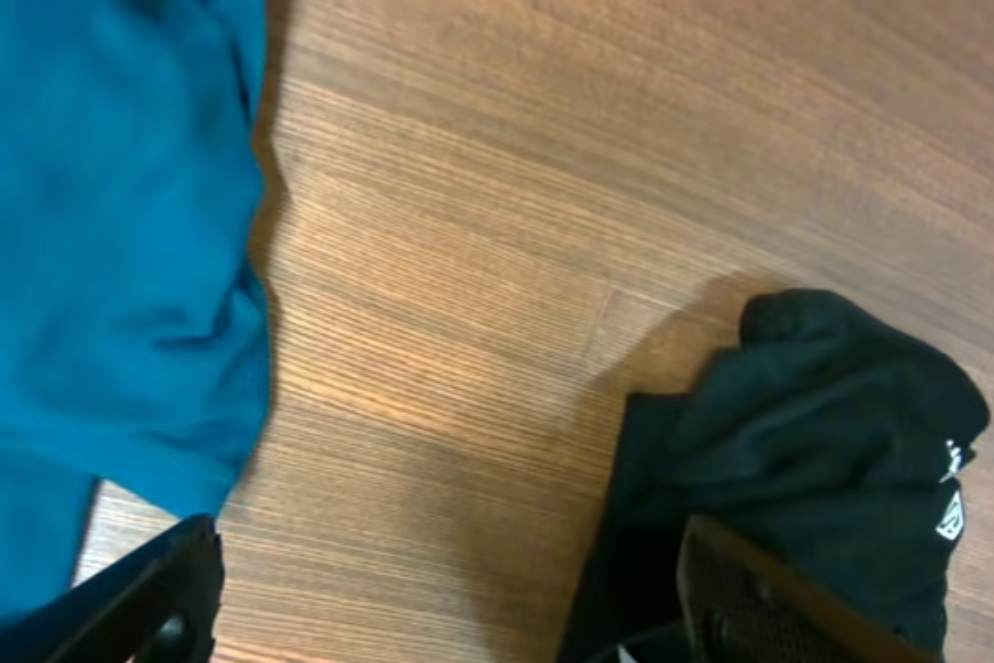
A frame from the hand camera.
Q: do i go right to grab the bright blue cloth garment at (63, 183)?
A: nope
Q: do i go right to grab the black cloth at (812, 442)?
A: yep
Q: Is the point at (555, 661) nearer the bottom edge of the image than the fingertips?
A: Yep.
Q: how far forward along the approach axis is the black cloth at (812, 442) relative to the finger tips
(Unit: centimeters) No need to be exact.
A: It's 16 cm.
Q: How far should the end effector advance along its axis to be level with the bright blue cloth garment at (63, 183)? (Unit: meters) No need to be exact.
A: Still 0.14 m.
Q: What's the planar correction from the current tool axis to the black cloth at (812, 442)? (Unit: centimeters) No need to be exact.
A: Move 17 cm to the right and 10 cm down.
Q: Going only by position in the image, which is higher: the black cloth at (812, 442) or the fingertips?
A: In the image, the black cloth at (812, 442) appears higher than the fingertips.
